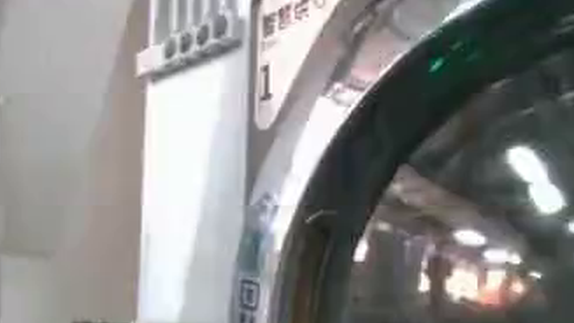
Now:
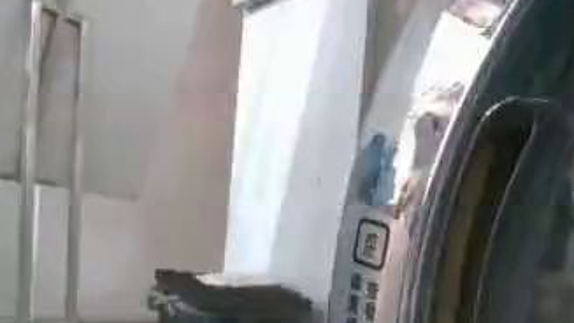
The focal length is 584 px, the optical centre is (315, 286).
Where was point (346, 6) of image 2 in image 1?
[237, 85]
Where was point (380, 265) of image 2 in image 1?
[255, 308]
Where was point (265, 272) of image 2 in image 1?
[176, 321]
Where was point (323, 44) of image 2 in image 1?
[222, 113]
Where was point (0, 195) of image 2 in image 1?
out of view
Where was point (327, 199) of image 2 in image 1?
[232, 250]
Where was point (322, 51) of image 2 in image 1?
[221, 119]
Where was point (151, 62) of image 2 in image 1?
[64, 134]
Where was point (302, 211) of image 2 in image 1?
[211, 261]
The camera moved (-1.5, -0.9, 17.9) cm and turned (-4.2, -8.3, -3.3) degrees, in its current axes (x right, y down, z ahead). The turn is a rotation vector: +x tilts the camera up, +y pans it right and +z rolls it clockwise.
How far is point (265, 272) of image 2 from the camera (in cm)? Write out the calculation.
Same point in image 1: (176, 321)
Lens distortion: small
With the camera's turn undone = (176, 321) rotated by (4.2, 8.3, 3.3) degrees = (263, 272)
Parallax in x = 263 - 265 = -2 px, too small to triangulate
Depth by eye ≈ 184.2 cm
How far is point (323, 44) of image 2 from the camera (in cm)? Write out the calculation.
Same point in image 1: (222, 113)
Lens distortion: small
With the camera's turn undone = (222, 113) rotated by (4.2, 8.3, 3.3) degrees = (318, 65)
Parallax in y = 65 - 44 = 21 px
Pixels from centre = 65 - 286 = -221 px
Depth = (focal length * move down - pixels from centre * move ahead) / parallax = (584 * (-0.9) - (-221) * 17.9) / 21 = (-525.6 - (-3955.9)) / 21 = 3430.3 / 21 = 163.3 cm
